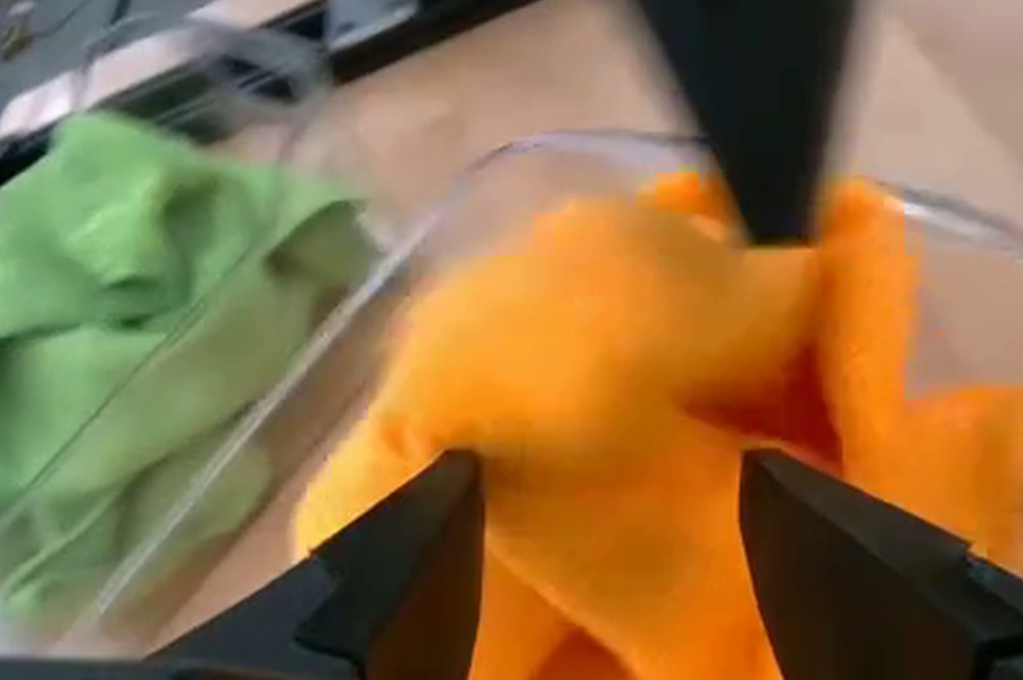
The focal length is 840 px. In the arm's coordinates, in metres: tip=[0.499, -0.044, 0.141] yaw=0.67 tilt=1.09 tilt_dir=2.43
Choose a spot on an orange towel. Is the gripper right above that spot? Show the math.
Orange towel: pixel (627, 349)
Where the gripper would land: (671, 593)
Offset right in the image ≈ 0.003 m
Offset up in the image ≈ 0.025 m
Image right, in the arm's axes = (cos(yaw), sin(yaw)) = (cos(0.67), sin(0.67)) = (0.784, 0.621)
Image up, in the arm's axes = (-sin(yaw), cos(yaw)) = (-0.621, 0.784)
Move = offset right × image right + offset up × image up = 0.003 × (0.784, 0.621) + 0.025 × (-0.621, 0.784) = (-0.013, 0.021) m
Goal = tip + move = (0.499, -0.044) + (-0.013, 0.021) = (0.486, -0.023) m
Length of the move = √((-0.013)² + 0.021²) = 0.025 m
Lined up (within 0.02 m)? 0.025 ≥ 0.02, so no
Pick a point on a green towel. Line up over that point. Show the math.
Green towel: pixel (163, 258)
Where the gripper would land: (671, 593)
Offset right in the image ≈ -0.172 m
Offset up in the image ≈ 0.162 m
Image right, in the arm's axes = (cos(yaw), sin(yaw)) = (cos(0.67), sin(0.67)) = (0.784, 0.621)
Image up, in the arm's axes = (-sin(yaw), cos(yaw)) = (-0.621, 0.784)
Move = offset right × image right + offset up × image up = -0.172 × (0.784, 0.621) + 0.162 × (-0.621, 0.784) = (-0.235, 0.020) m
Goal = tip + move = (0.499, -0.044) + (-0.235, 0.020) = (0.264, -0.024) m
Length of the move = √((-0.235)² + 0.020²) = 0.236 m
Lined up already (within 0.02 m)? 0.236 ≥ 0.02, so no
